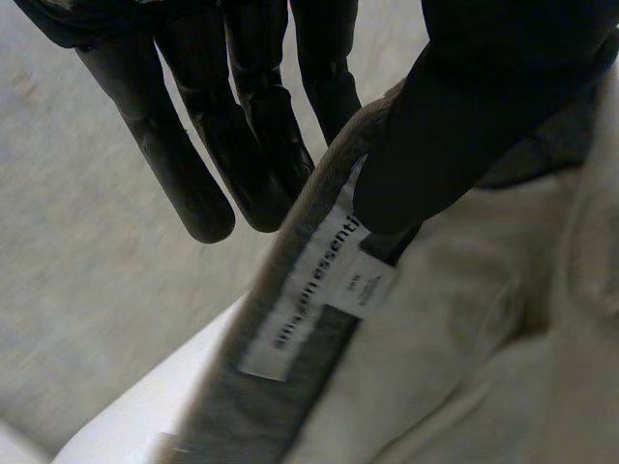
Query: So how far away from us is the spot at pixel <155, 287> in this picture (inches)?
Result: about 22.6 inches
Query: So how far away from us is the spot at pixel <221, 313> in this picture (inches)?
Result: about 24.2 inches
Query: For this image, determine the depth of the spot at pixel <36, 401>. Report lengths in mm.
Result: about 539 millimetres
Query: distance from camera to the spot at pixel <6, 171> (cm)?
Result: about 48.9 centimetres
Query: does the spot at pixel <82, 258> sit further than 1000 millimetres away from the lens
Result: no
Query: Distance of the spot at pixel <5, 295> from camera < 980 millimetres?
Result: yes
